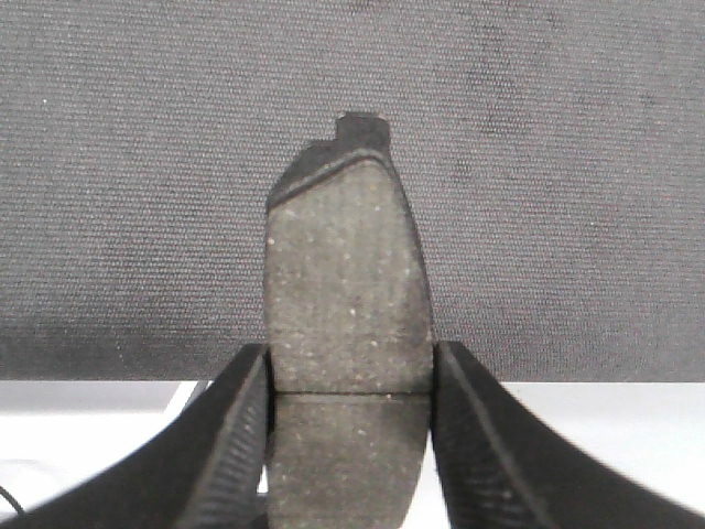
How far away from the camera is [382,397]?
0.112 metres

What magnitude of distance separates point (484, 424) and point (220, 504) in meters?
0.041

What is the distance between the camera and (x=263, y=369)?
0.105m

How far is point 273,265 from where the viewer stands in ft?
0.364

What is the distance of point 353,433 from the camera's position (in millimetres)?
112

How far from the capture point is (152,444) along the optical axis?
0.258 feet

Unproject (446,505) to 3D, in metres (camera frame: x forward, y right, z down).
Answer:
(0.106, 0.018, 0.050)

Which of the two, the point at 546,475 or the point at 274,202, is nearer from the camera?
the point at 546,475

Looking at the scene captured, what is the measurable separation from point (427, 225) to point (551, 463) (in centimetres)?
23.9

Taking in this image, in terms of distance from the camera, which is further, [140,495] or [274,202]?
[274,202]

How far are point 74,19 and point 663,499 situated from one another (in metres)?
0.315

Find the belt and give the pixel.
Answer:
(551, 165)

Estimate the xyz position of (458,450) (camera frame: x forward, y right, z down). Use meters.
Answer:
(0.097, 0.019, 0.036)

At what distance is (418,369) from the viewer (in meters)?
0.113

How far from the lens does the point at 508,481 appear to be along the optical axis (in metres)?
0.073

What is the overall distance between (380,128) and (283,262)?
0.037m

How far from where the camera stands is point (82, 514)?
6.0 centimetres
